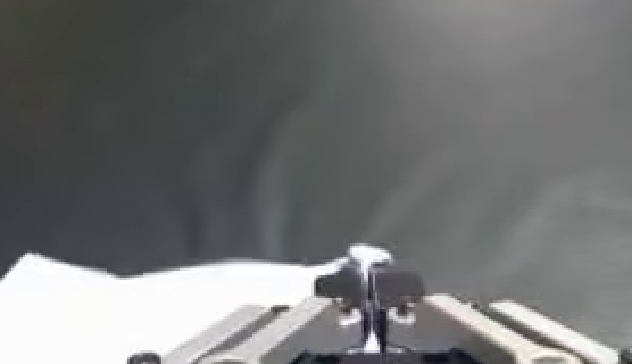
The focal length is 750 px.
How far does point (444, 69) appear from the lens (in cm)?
30.1

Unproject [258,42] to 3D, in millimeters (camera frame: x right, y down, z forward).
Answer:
(-26, -64, 340)

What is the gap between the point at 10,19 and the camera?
396 mm

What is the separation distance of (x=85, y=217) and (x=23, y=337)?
0.051 metres

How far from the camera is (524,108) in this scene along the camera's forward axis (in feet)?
0.913

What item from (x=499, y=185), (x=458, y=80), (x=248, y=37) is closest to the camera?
(x=499, y=185)

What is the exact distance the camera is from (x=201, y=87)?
325 mm

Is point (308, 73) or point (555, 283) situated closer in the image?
point (555, 283)

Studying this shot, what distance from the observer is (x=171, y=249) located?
0.869 ft

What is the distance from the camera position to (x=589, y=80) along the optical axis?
0.281 m

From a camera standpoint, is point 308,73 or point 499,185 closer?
point 499,185

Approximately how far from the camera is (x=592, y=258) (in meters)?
0.229

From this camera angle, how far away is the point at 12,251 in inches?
10.96

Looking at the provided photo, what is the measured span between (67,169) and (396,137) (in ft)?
0.437

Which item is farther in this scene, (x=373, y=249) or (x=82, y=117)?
(x=82, y=117)

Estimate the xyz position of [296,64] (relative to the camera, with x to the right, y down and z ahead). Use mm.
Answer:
(-8, -51, 322)

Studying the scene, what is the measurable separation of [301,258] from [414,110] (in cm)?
7.8

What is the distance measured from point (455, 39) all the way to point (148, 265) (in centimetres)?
15.5

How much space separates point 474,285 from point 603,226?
4.6 centimetres

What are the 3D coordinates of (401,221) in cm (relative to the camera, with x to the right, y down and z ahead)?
(2.9, 1.3, 25.4)

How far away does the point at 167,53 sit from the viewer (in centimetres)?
34.6

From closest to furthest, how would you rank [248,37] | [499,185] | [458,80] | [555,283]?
1. [555,283]
2. [499,185]
3. [458,80]
4. [248,37]

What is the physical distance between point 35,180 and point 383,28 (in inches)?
6.28
